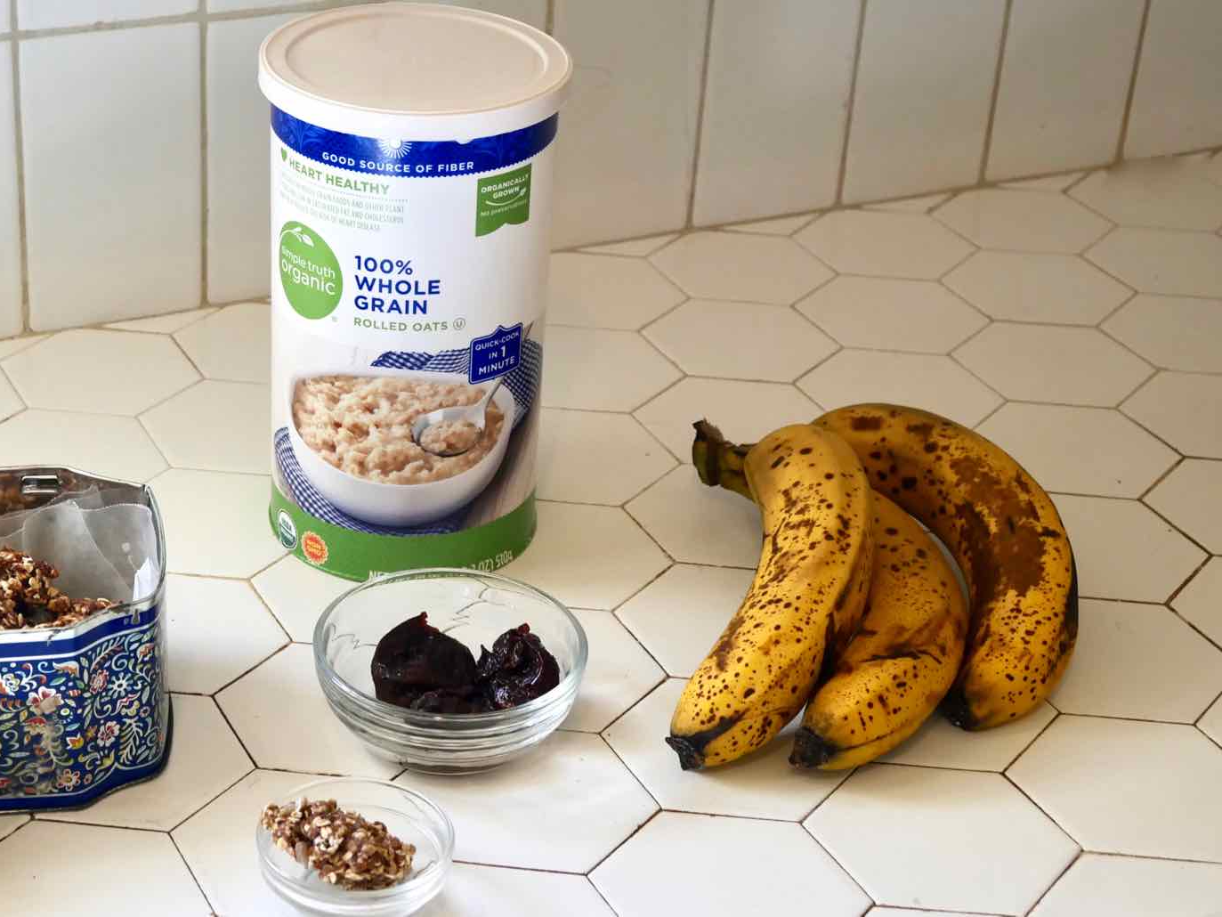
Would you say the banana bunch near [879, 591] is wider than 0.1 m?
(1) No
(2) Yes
(2)
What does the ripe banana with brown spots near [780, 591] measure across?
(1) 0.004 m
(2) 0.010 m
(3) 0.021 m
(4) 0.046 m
(4)
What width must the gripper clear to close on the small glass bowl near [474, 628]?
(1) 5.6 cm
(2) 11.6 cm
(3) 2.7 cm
(2)
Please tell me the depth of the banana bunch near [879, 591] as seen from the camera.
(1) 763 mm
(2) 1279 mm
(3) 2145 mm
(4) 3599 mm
(2)
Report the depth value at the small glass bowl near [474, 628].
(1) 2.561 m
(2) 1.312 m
(2)
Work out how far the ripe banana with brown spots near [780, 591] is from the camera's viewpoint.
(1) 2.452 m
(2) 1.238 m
(2)
